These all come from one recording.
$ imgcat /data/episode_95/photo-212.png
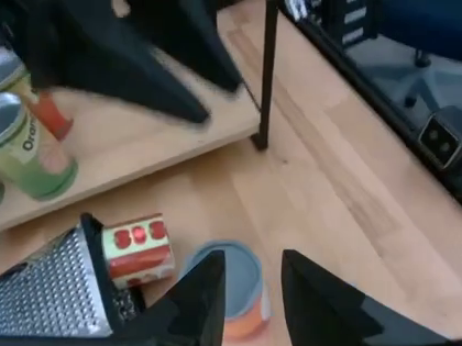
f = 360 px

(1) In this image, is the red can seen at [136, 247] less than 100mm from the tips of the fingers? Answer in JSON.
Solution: {"value": false}
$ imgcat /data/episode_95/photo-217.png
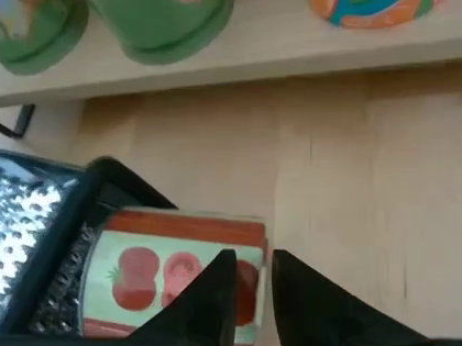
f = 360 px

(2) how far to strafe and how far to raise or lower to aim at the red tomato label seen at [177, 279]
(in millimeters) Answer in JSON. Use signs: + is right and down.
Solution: {"right_mm": -23, "down_mm": 7}
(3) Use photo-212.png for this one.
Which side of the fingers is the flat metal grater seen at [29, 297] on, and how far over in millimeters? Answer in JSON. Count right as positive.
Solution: {"right_mm": -179}
